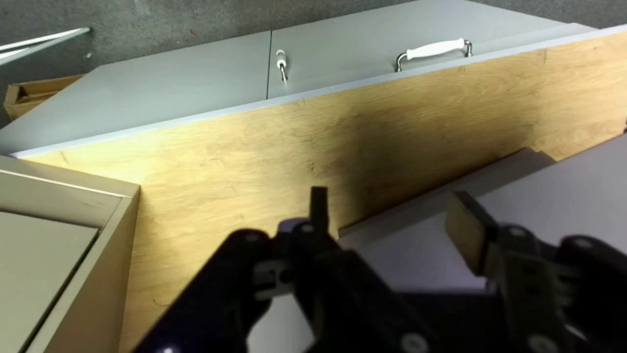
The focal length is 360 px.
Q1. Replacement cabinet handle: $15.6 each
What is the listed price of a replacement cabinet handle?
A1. A replacement cabinet handle is listed at $15.6.

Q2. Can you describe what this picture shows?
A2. A dark gripper reaches over a wood-grain surface surrounded by grey and beige panels, with a white-gripped handle and a small knob on the grey front beyond it.

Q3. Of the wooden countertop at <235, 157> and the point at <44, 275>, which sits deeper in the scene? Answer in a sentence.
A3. I think the wooden countertop.

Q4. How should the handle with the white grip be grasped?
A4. Close the fingers around the white middle part of the bar and pull gently and straight.

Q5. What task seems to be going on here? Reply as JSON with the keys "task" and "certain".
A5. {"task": "moving a gripper over a wooden surface among cabinet-like panels, exact goal unclear", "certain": false}

